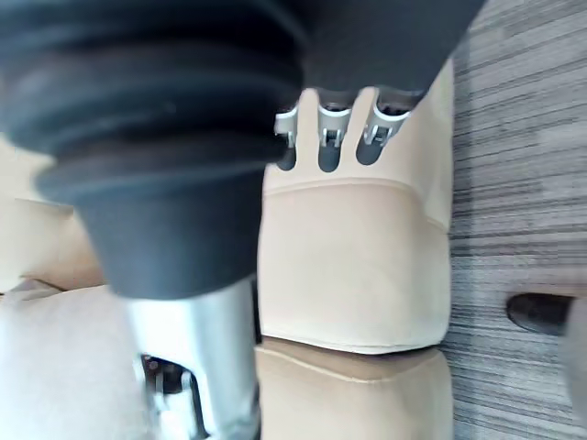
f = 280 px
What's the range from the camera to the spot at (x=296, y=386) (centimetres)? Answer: around 31.0 centimetres
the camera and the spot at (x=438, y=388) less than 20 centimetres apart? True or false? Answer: false
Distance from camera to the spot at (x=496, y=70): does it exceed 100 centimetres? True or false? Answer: false
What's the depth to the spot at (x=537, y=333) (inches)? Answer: around 18.1 inches
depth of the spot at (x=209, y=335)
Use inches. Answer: around 2.5 inches
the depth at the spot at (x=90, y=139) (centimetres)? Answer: around 5.0 centimetres
